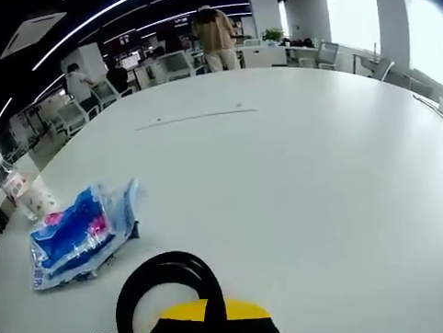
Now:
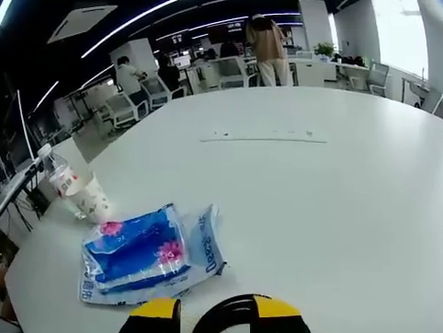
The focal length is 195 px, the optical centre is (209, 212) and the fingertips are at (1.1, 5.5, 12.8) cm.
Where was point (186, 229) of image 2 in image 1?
[112, 203]
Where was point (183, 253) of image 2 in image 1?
[107, 223]
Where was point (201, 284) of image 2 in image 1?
[123, 248]
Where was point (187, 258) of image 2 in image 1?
[112, 228]
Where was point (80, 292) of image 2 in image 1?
[32, 282]
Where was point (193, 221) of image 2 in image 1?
[119, 195]
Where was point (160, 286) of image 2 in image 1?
[91, 259]
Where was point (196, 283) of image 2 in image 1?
[117, 248]
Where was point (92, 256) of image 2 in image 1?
[37, 243]
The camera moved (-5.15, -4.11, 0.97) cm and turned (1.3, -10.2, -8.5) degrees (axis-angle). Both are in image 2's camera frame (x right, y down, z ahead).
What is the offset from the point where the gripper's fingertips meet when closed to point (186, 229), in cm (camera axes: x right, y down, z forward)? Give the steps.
Match in image 1: (112, 203)
Lens distortion: too large to triangulate
Depth: about 24.4 cm
Right of the camera = (x - centre x) * depth / focal length = (186 - 209) * 24.4 / 195 = -2.9 cm
Down from the camera = (y - centre y) * depth / focal length = (229 - 212) * 24.4 / 195 = 2.1 cm
Offset = (right, down, depth) - fingertips = (-2.9, 2.1, 24.4) - (1.1, 5.5, 12.8) = (-4.0, -3.4, 11.6) cm
Between the fingers? no
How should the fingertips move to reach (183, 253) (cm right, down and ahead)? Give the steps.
Match in image 1: (107, 223)
Lens distortion: large, but it mostly cancels out here
Corrected for the turn = (107, 223) rotated by (-1.3, 10.2, 8.5) degrees = (147, 215)
Disparity in y = 215 - 253 = -38 px
Pixels from centre = 215 - 212 = 3 px
Depth = (focal length * move down - pixels from centre * move ahead) / disparity = (195 * (-4.11) - 3 * 0.97) / (-38) = (-801.45 - 2.91) / (-38) = -804.36 / (-38) = 21.2 cm
Right of the camera: about -2.9 cm
Down from the camera: about 4.6 cm
Offset = (right, down, depth) - fingertips = (-2.9, 4.6, 21.2) - (1.1, 5.5, 12.8) = (-4.0, -0.9, 8.4) cm
Between the fingers? no
